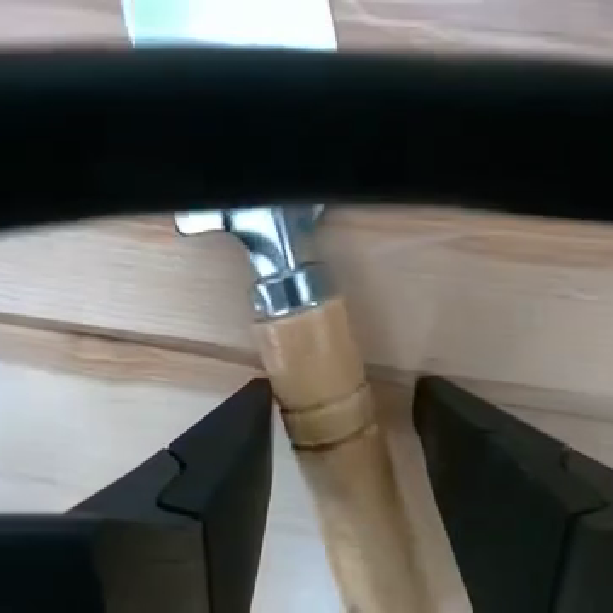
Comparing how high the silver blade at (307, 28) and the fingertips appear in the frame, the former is higher.
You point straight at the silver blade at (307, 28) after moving 0.009 meters to the left and 0.069 meters up.
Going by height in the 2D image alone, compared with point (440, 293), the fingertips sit lower.
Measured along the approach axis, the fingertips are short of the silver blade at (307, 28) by 0.006 meters.
